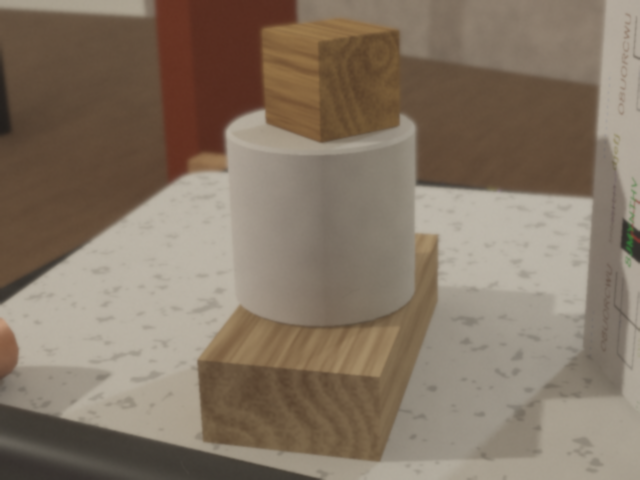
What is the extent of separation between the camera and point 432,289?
1.397 feet

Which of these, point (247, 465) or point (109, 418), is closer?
point (247, 465)

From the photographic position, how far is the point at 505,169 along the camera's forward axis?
2.936m

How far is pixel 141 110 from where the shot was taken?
144.31 inches

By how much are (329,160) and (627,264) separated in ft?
0.344

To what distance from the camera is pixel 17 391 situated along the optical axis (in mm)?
381

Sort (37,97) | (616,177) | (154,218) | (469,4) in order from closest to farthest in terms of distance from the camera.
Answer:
(616,177), (154,218), (37,97), (469,4)

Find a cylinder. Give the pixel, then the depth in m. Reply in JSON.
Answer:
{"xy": [321, 223], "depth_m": 0.341}

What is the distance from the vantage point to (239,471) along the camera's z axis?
0.283 m

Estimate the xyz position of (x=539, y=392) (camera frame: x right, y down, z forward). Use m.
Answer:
(0.075, 0.052, 0.371)

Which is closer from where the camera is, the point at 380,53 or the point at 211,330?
the point at 380,53

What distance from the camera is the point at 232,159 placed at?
353 mm

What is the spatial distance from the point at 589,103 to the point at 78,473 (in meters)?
3.483

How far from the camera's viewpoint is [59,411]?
1.204 feet

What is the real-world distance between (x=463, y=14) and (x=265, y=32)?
3954 mm

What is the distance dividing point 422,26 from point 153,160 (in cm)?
164.6

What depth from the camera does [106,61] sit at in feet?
14.683

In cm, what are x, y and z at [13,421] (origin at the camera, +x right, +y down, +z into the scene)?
(-8.8, 5.2, 31.1)
